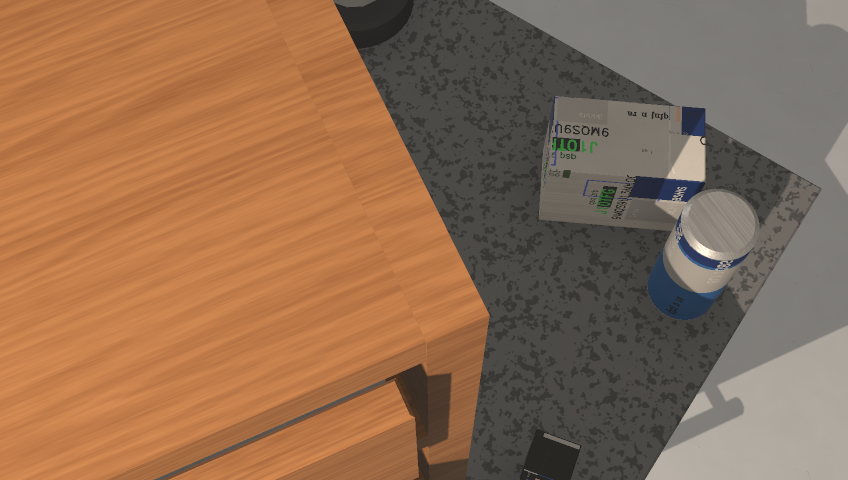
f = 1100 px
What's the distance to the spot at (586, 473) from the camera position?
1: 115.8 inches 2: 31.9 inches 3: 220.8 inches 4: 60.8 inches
2
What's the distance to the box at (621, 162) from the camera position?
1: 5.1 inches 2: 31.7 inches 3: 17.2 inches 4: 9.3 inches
2
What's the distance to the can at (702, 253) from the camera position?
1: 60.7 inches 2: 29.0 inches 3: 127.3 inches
2
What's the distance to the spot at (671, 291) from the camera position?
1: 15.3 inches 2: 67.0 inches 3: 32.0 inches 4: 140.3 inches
3
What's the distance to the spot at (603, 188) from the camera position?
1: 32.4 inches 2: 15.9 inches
1
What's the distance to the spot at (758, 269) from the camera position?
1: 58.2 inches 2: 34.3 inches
2
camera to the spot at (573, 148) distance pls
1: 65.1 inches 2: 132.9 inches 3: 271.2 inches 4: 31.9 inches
4
